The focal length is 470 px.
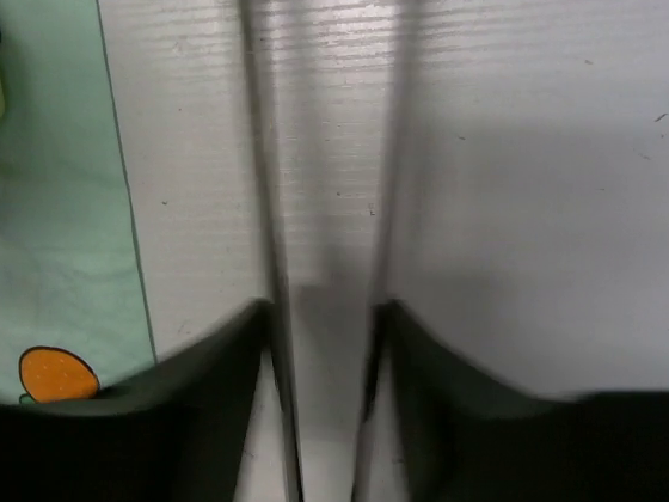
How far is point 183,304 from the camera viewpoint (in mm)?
175

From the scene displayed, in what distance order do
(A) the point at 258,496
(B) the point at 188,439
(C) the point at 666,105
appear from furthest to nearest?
(A) the point at 258,496
(C) the point at 666,105
(B) the point at 188,439

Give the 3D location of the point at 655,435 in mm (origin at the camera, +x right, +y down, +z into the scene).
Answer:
(22, 13, 31)

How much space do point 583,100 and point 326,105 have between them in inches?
2.94

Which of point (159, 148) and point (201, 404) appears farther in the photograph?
point (159, 148)

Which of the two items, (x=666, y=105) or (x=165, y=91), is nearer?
(x=666, y=105)

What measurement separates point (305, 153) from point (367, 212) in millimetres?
27

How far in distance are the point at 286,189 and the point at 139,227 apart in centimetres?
5.7

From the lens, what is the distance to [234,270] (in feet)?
0.55

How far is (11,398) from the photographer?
0.669 feet

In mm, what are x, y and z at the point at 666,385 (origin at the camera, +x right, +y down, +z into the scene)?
(112, 45, 153)

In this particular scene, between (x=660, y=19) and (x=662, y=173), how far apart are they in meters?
0.04

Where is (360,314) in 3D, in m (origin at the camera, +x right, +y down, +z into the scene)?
(0.009, 0.022, 0.164)

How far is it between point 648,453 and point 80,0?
0.586ft

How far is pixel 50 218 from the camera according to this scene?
17.3cm

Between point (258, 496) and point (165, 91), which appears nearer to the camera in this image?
point (165, 91)

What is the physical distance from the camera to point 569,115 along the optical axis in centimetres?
13.3

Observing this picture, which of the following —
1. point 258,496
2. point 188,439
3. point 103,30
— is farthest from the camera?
point 258,496

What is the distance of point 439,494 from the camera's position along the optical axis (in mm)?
74

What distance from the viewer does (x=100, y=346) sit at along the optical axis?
0.19 metres

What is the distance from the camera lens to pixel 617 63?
12.7 centimetres

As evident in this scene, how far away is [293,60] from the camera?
0.14m

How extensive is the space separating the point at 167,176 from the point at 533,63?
120 mm
